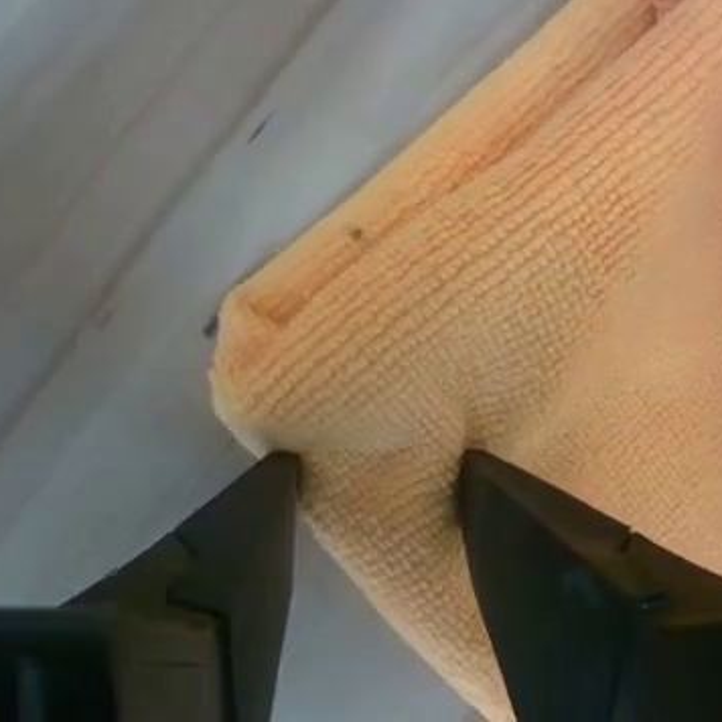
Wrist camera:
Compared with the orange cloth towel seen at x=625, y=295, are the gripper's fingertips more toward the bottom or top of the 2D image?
Bottom
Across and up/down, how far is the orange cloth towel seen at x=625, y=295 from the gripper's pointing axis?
Right 4.2 centimeters, then up 2.7 centimeters
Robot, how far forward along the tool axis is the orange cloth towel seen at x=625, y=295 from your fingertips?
Approx. 1.3 centimeters
